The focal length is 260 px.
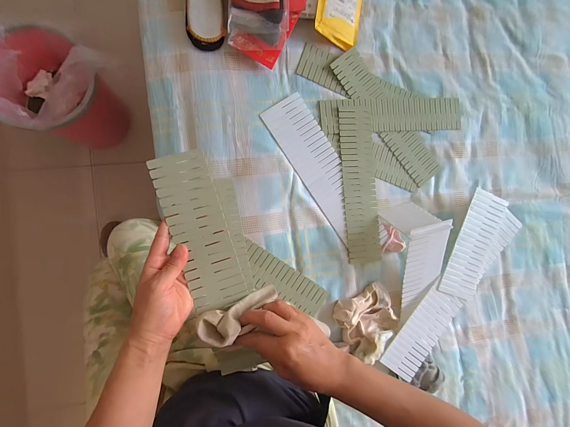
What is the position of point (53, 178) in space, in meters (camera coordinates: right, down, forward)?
(-0.925, -0.142, 1.026)

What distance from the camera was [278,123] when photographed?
1.629ft

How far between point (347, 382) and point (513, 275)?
0.554 metres

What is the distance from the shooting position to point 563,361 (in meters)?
0.601

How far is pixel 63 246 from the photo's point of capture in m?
0.979

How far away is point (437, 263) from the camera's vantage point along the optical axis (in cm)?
51.3

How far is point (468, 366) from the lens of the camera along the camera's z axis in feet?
1.879

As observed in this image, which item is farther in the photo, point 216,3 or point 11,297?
point 11,297

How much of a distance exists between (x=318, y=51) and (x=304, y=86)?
7.7 cm

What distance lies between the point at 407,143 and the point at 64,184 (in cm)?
128.1

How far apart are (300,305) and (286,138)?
1.083 feet

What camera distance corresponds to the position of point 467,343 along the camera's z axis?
57.6 cm

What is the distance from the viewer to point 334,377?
305 millimetres

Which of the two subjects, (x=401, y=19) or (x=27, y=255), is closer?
(x=401, y=19)

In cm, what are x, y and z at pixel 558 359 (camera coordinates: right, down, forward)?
(64.4, 34.3, 60.3)

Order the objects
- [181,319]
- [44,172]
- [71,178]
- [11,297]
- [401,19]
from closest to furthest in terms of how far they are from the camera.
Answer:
[181,319], [401,19], [11,297], [44,172], [71,178]

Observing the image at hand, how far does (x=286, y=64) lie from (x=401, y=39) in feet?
0.872

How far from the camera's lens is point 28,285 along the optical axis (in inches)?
33.38

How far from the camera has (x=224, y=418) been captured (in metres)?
0.317

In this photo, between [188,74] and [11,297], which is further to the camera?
[11,297]

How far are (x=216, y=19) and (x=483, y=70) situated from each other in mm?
573

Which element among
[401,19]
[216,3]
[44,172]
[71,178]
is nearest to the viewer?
[216,3]

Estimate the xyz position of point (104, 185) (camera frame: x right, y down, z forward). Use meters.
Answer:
(-0.628, -0.096, 0.891)
